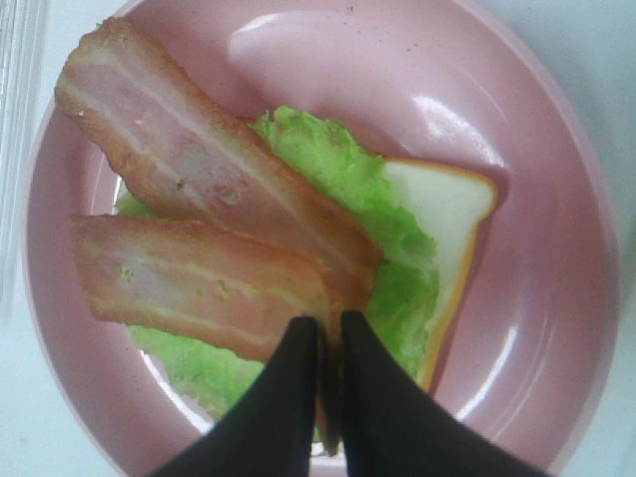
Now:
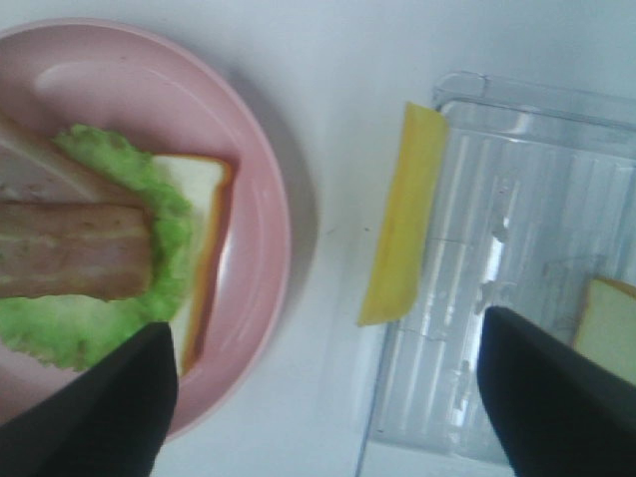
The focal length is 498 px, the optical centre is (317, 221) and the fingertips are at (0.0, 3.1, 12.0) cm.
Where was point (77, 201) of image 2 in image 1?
[276, 217]
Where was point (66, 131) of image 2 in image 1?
[268, 115]
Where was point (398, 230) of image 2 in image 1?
out of view
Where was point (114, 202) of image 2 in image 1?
[327, 229]
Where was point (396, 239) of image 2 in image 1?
out of view
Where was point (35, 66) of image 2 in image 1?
[231, 18]
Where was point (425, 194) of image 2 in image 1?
out of view
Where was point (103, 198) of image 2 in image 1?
[311, 217]
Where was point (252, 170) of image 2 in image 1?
[531, 195]
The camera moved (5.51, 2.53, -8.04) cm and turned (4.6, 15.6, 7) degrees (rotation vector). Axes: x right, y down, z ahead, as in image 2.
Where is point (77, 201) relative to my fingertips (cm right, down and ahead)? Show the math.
Match in image 1: (276, 217)
Lens distortion: small
Without the rotation = (276, 217) rotated by (-4.6, -15.6, -7) degrees = (135, 272)
Disparity in y = 272 - 201 = 71 px
Pixels from centre = 272 - 221 = 51 px
Depth = (focal length × move down - pixels from centre × move ahead) / disparity = (498 × 2.53 - 51 × (-8.04)) / 71 = (1259.94 - (-410.04)) / 71 = 1669.98 / 71 = 23.5 cm
Right of the camera = (x - centre x) × depth / focal length = (77 - 317) × 23.5 / 498 = -11.3 cm
Down from the camera = (y - centre y) × depth / focal length = (201 - 221) × 23.5 / 498 = -0.9 cm
Offset = (right, down, depth) - fingertips = (-11.3, -0.9, 23.5) - (0.0, 3.1, 12.0) = (-11.3, -4.0, 11.5) cm
Would the fingertips close on that exact spot? no
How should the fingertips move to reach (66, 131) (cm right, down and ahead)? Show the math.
Match in image 1: (268, 115)
Lens distortion: small
Without the rotation = (268, 115) rotated by (-4.6, -15.6, -7) degrees = (114, 166)
Disparity in x = 114 - 66 = 48 px
Pixels from centre = 114 - 317 = -203 px
Depth = (focal length × move right - pixels from centre × move ahead) / disparity = (498 × 5.51 - (-203) × (-8.04)) / 48 = (2743.98 - 1632.12) / 48 = 1111.86 / 48 = 23.2 cm
Right of the camera ≈ -11.5 cm
Down from the camera ≈ -4.1 cm
Offset = (right, down, depth) - fingertips = (-11.5, -4.1, 23.2) - (0.0, 3.1, 12.0) = (-11.5, -7.2, 11.2) cm
Would the fingertips close on that exact spot? no
